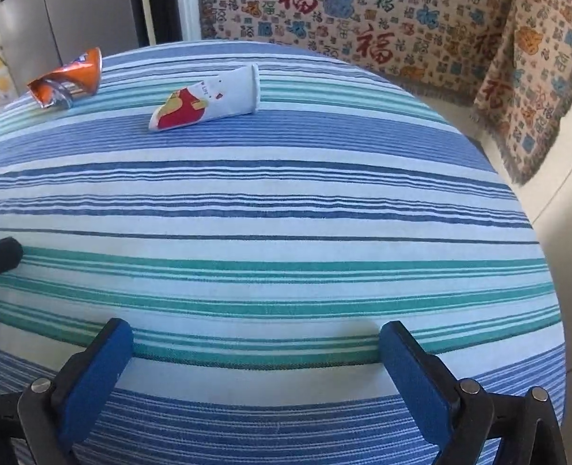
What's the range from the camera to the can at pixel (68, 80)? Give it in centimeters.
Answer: 19.0 cm.
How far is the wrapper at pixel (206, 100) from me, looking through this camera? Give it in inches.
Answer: 7.2 in.
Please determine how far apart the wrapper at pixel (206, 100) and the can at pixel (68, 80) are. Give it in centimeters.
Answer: 15.8 cm.
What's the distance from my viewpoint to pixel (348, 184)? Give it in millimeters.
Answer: 166 mm.
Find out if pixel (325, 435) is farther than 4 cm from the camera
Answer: Yes.
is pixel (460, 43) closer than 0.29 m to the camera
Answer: No.
